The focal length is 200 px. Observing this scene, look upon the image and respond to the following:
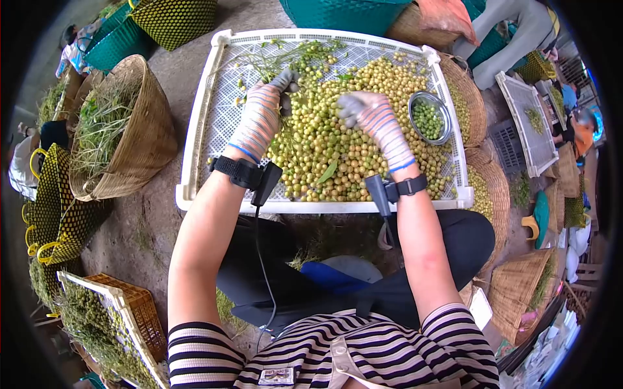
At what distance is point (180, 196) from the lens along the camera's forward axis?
404 mm

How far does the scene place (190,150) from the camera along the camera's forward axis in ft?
1.458

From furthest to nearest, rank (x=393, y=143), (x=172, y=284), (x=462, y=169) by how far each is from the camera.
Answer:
(x=462, y=169) > (x=393, y=143) > (x=172, y=284)

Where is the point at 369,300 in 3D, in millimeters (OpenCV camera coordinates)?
(131, 234, 366)

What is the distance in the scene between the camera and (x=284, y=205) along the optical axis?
1.443 ft

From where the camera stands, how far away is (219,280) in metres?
0.305

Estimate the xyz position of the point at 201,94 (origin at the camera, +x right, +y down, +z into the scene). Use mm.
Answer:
(-309, -279, 470)

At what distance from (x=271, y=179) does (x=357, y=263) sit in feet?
1.344

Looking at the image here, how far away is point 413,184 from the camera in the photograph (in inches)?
11.26

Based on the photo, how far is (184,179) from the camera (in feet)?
1.406

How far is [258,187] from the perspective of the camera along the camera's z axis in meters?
0.296

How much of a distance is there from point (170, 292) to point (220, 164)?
0.184 m

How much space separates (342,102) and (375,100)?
58 millimetres

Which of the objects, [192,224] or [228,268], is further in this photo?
[228,268]

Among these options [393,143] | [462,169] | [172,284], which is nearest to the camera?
[172,284]

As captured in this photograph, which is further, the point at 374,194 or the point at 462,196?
the point at 462,196

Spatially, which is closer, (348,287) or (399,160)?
(399,160)

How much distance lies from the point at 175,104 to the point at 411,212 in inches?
44.27

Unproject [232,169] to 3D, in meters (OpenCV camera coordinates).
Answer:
(-0.098, -0.028, 0.247)

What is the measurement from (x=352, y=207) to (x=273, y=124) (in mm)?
263

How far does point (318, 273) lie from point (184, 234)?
0.432m

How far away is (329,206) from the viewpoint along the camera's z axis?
441 mm

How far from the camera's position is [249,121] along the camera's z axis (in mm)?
256
